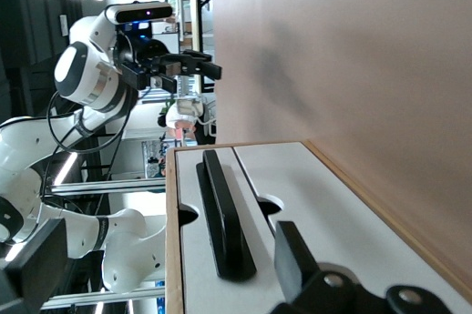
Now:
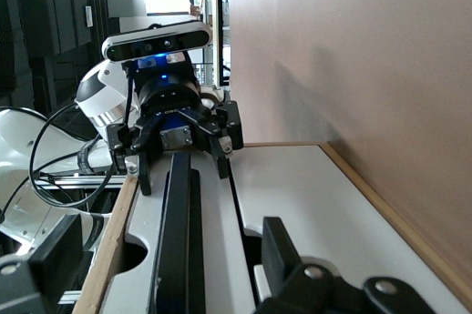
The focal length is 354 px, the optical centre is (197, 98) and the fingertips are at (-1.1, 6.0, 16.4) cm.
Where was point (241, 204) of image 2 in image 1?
[251, 181]
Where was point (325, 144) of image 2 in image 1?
[306, 141]
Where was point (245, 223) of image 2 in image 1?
[257, 193]
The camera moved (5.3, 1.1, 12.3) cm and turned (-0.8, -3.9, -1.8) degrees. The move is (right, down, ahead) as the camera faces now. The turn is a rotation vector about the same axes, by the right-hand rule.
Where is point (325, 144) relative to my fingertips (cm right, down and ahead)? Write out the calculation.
Same point in image 1: (306, 141)
Lens distortion: small
Without the rotation = (306, 141) rotated by (0.8, 3.9, 1.8) degrees = (331, 141)
Parallax in x = 331 − 325 = 6 px, too small to triangulate
Depth ≈ 37.6 cm
Right of the camera = (x − centre x) × depth ÷ focal length = (325 − 197) × 37.6 ÷ 354 = 13.6 cm
Down from the camera = (y − centre y) × depth ÷ focal length = (144 − 98) × 37.6 ÷ 354 = 4.9 cm
Offset = (right, down, depth) − fingertips = (13.6, 4.9, 37.6) − (-1.1, 6.0, 16.4) = (14.7, -1.1, 21.2) cm
Would closing now pinch that exact spot? no
